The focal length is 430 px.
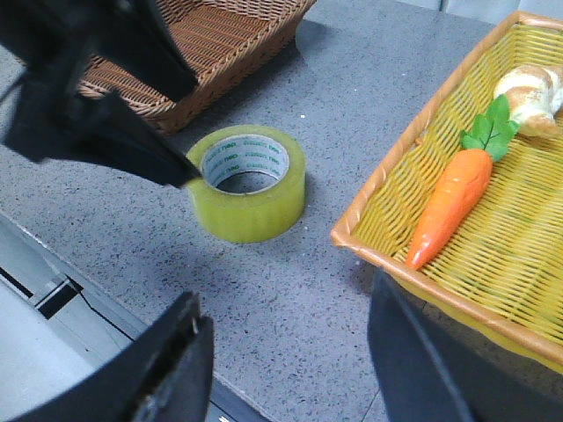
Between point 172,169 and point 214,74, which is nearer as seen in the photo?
point 172,169

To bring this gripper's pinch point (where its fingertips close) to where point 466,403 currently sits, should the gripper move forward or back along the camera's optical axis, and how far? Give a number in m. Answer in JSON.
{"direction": "back", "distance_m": 0.053}

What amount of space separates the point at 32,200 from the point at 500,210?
44.4 cm

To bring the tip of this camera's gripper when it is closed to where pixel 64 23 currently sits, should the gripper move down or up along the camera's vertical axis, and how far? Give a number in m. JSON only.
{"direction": "up", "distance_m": 0.119}

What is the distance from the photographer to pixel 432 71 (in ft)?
1.854

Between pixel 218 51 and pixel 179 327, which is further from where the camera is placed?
pixel 218 51

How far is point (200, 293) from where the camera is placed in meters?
0.356

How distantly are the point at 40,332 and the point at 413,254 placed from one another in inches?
47.40

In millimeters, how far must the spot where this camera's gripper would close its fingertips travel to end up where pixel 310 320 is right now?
229

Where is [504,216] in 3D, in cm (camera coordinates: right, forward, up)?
(20.1, 38.8, -1.4)

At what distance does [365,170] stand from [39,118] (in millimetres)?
318

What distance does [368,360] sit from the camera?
0.313 meters

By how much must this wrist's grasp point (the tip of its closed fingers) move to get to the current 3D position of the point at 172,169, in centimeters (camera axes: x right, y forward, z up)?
(-6.4, 13.4, 5.0)

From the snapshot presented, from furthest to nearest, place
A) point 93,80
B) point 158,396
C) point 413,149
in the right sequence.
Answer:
point 93,80, point 413,149, point 158,396

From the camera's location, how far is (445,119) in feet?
1.395

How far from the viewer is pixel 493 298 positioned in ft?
1.096

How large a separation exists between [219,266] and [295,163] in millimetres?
113

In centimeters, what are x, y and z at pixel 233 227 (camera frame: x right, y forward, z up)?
(-3.9, 37.4, -2.3)

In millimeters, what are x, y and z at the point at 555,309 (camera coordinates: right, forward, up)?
(207, 326, -81)

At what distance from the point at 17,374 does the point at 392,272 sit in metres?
1.209

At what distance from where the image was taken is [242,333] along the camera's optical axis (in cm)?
33.1

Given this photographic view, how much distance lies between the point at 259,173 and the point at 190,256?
0.119 metres

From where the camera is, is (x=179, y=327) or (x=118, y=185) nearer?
(x=179, y=327)

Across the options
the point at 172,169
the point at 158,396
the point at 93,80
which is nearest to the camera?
the point at 158,396

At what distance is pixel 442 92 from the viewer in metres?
0.425

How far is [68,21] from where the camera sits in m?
0.214

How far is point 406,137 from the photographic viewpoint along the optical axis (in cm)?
38.2
